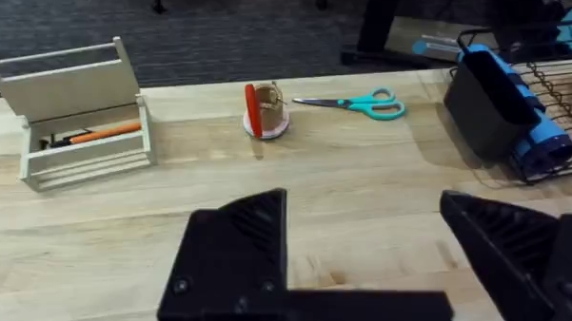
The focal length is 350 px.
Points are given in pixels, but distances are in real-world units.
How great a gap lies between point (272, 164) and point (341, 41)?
175.1 centimetres

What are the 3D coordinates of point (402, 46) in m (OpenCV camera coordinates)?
(0.666, -0.657, 1.999)

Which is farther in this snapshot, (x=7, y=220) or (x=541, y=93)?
(x=541, y=93)

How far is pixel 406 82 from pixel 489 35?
5.668 feet

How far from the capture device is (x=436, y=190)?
0.56m

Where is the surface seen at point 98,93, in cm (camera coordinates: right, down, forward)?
(-30.1, -10.7, 55.9)

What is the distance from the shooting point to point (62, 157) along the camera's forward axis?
1.770 ft

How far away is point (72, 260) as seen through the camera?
481 mm

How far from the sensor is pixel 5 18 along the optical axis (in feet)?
7.06

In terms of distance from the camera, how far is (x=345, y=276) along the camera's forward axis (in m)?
0.48

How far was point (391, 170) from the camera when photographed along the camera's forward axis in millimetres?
580

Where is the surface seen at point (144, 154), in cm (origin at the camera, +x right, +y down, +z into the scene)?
(-23.5, -1.0, 57.5)

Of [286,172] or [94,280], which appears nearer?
[94,280]

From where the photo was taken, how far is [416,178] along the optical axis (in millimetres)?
573

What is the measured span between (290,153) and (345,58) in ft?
5.02

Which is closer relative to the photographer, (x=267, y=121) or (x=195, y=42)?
(x=267, y=121)

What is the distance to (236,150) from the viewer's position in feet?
1.94

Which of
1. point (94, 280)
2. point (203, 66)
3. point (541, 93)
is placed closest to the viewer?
point (94, 280)

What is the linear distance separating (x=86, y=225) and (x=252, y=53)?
1.69m

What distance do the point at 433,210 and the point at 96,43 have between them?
2154 millimetres

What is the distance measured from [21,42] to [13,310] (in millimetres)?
2172

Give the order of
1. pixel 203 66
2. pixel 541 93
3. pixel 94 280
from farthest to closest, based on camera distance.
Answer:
1. pixel 203 66
2. pixel 541 93
3. pixel 94 280

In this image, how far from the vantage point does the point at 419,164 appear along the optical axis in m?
0.59
